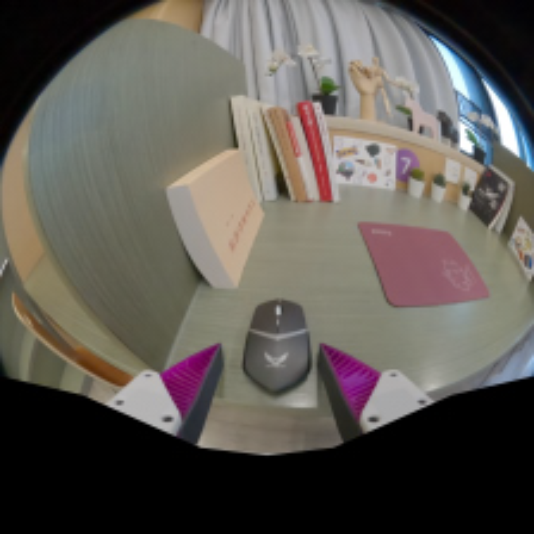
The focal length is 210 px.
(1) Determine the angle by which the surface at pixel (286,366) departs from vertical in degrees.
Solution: 75
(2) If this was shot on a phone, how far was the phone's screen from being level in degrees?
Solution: 49
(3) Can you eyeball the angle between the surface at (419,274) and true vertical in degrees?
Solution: 89
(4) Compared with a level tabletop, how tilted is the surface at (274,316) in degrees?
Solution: 12
